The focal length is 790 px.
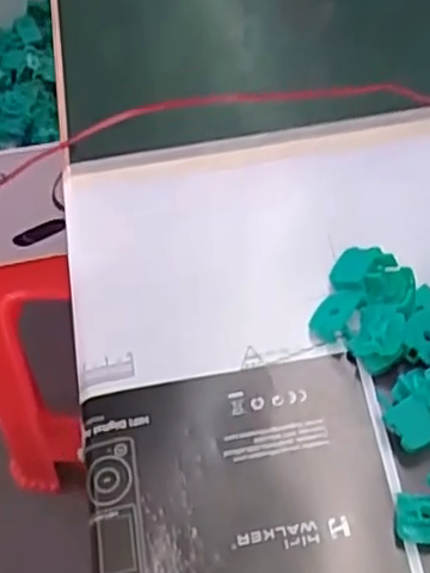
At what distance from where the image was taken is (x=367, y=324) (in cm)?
30.8

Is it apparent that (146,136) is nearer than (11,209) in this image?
Yes

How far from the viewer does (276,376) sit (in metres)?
0.311

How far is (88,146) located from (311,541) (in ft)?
0.675

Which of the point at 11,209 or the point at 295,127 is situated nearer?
the point at 295,127

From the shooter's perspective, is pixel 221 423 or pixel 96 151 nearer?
pixel 221 423

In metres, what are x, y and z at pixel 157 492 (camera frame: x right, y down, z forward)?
(-0.021, 0.076, 0.289)

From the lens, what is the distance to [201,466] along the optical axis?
0.968 feet

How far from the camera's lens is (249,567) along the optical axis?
271 mm

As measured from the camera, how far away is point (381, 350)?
297 millimetres

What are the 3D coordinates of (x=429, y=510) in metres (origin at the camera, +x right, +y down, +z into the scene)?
(0.075, 0.078, 0.264)

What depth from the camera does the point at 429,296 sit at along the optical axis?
31.3 centimetres

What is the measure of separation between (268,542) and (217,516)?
0.82 inches

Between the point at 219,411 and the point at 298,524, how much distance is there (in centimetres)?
5.4

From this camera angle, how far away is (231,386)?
0.310m

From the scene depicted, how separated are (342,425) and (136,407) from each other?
80 millimetres

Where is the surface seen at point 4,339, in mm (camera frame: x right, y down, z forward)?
(-202, 52, 777)

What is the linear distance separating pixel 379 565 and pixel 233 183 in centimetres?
19.0

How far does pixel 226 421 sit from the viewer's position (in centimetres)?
30.2

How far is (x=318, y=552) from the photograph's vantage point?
0.271 metres

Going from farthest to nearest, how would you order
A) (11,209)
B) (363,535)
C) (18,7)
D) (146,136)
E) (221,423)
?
(18,7), (11,209), (146,136), (221,423), (363,535)

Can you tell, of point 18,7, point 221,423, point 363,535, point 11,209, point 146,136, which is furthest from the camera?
point 18,7
